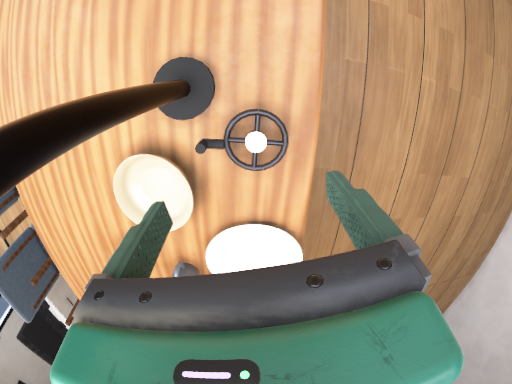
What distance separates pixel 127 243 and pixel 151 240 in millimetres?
17

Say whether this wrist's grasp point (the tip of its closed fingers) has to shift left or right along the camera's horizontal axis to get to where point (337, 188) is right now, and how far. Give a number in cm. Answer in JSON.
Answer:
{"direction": "right", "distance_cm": 5.4}

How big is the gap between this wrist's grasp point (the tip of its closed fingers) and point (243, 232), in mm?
399

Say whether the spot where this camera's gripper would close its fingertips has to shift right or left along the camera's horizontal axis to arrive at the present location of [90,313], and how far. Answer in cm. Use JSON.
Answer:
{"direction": "left", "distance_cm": 4.6}

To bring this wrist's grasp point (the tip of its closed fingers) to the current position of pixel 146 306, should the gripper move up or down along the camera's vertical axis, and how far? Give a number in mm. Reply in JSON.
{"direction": "down", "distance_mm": 29}

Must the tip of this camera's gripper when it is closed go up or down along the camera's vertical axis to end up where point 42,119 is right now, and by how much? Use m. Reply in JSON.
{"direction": "up", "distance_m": 0.048}

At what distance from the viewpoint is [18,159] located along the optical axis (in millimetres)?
71

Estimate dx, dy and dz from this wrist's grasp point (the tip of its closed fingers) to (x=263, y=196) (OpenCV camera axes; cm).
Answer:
(2.4, 0.5, 35.7)

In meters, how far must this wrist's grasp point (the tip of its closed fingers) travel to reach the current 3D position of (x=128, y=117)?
0.15

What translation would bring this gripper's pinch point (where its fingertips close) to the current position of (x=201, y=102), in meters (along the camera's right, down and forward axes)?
(-0.094, -0.172, 0.243)

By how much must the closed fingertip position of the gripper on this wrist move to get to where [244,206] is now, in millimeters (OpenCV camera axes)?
(-19, 28, 371)

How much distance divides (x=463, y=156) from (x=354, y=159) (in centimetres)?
98.7

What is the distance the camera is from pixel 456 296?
7.271 ft

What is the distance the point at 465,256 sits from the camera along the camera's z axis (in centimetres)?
176.4

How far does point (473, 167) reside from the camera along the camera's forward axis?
1.25m

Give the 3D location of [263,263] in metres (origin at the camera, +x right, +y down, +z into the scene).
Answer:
(0.021, 0.196, 0.608)

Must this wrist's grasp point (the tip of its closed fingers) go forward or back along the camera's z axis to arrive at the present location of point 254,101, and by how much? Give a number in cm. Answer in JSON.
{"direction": "forward", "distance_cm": 25.7}

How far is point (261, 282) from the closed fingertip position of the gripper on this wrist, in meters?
0.10

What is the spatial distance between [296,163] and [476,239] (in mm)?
2682

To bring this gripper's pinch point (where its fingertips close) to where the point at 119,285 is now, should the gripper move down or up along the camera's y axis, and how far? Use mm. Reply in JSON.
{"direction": "down", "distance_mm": 27}
